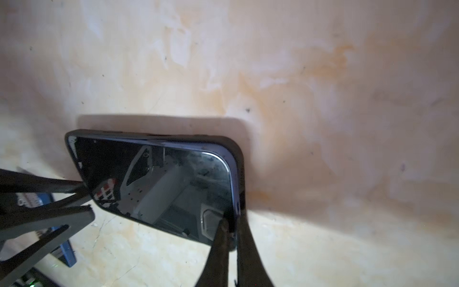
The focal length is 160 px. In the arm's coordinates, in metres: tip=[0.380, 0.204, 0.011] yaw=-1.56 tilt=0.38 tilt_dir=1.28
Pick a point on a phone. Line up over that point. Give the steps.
Phone: at (168, 181)
Where the gripper would land: (235, 220)
Gap right in the image ≈ -0.044 m
Gap up in the image ≈ 0.021 m
Image right, in the arm's axes = (cos(yaw), sin(yaw)) = (cos(-1.56), sin(-1.56)) = (0.011, -1.000)
Image up, in the arm's axes = (-sin(yaw), cos(yaw)) = (1.000, 0.011)
Move = gap right · image right + gap up · image up = -0.044 · (0.011, -1.000) + 0.021 · (1.000, 0.011) = (0.021, 0.044) m
Goal = tip + move = (0.380, 0.204) + (0.021, 0.044) = (0.401, 0.248) m
Length of the move = √(0.021² + 0.044²) = 0.049 m
Lined up before the move (within 0.02 m)? 0.049 ≥ 0.02, so no
